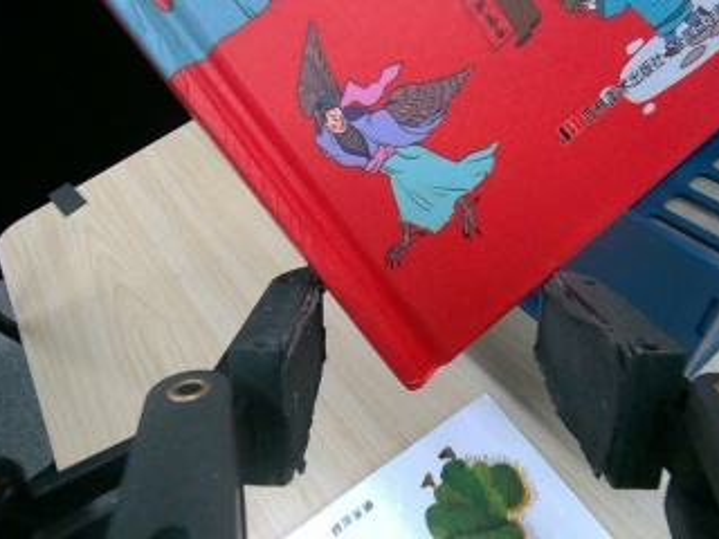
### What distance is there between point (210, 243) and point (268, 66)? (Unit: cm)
29.1 cm.

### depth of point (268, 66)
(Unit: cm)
8.3 cm.

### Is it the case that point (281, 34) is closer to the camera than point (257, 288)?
Yep.

